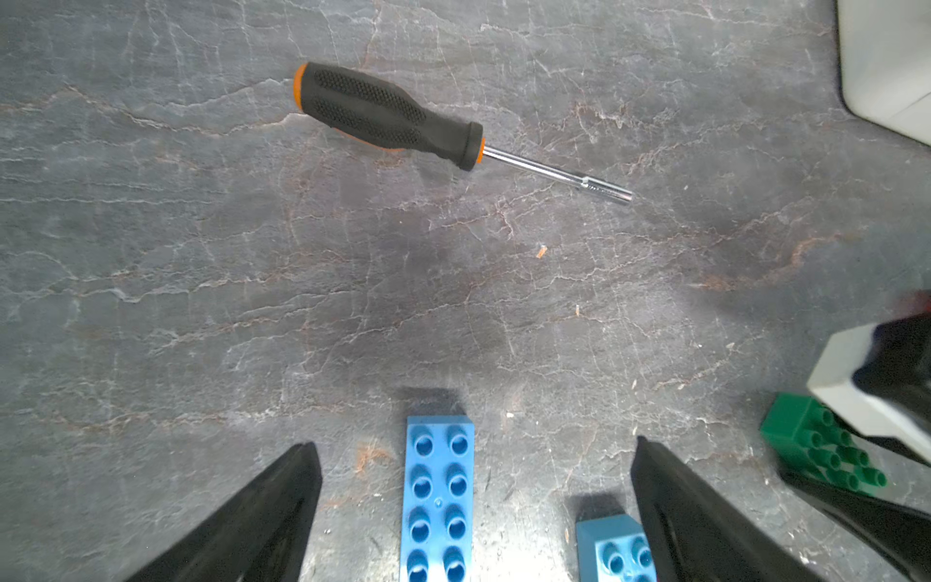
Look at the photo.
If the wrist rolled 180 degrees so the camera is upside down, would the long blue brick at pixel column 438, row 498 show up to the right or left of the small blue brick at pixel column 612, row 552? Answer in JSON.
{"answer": "right"}
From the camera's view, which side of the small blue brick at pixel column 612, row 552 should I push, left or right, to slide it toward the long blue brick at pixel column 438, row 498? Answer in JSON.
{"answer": "right"}
